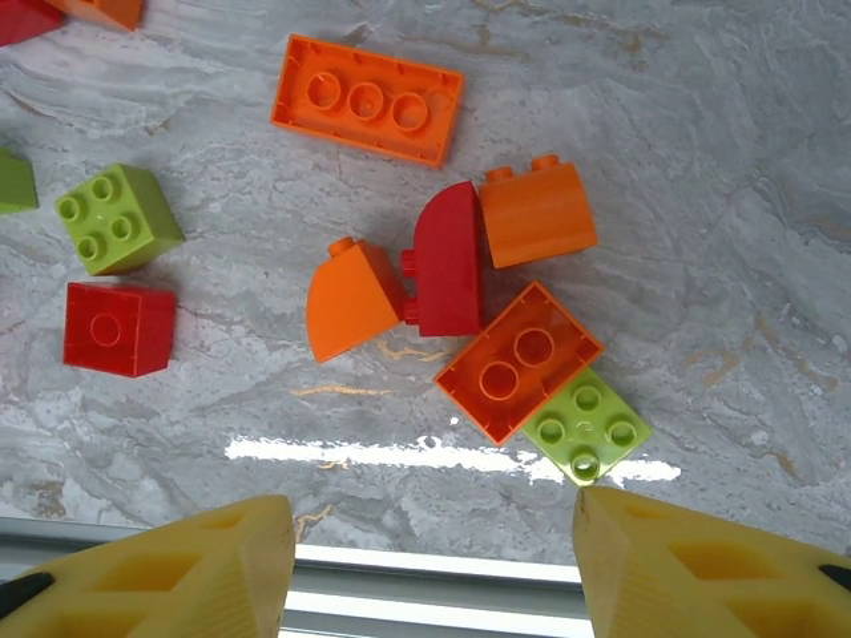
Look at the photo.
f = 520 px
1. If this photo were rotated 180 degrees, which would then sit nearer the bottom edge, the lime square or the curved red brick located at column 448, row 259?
the curved red brick
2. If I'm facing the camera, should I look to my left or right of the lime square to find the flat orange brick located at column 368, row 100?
right
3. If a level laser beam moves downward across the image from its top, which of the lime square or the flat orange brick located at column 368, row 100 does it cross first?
the flat orange brick
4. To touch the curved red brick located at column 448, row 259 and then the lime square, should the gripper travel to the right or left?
right
